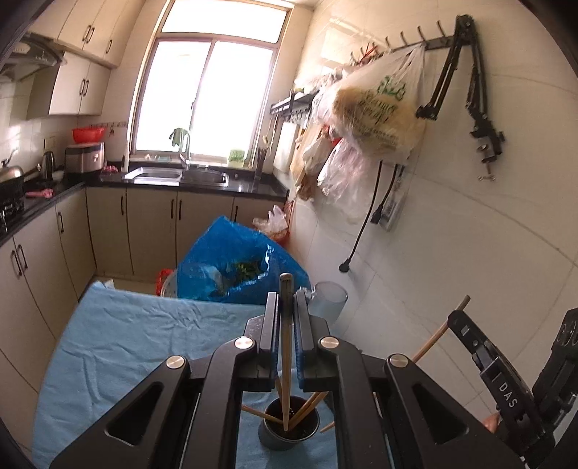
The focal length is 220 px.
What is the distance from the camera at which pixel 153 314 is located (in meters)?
0.446

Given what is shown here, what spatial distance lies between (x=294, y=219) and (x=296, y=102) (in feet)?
2.307

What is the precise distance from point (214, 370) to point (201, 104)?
204.2 cm

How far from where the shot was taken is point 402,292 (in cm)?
50.0

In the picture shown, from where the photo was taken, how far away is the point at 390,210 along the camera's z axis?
22.15 inches

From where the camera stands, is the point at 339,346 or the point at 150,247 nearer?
the point at 339,346

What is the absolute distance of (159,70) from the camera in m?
1.312

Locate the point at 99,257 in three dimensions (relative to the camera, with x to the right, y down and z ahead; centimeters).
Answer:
(-144.9, 16.3, 124.2)

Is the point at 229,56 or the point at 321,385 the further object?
the point at 229,56

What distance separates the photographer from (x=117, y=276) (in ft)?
4.407

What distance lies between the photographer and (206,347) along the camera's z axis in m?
0.418

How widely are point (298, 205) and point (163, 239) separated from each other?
930 mm

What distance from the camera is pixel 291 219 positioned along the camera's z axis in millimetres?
1320

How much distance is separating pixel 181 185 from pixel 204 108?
86.2 centimetres

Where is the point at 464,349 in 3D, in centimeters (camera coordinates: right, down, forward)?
(35.3, 22.7, 29.7)

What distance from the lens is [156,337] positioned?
0.392 m

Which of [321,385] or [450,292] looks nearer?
[321,385]

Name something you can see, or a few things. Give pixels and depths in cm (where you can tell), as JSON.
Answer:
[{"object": "dark cup", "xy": [289, 430]}, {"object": "blue cloth", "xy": [118, 347], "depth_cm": 32.5}, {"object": "blue plastic bag", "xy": [231, 267], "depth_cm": 81.9}, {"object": "wooden chopstick", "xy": [286, 347]}]
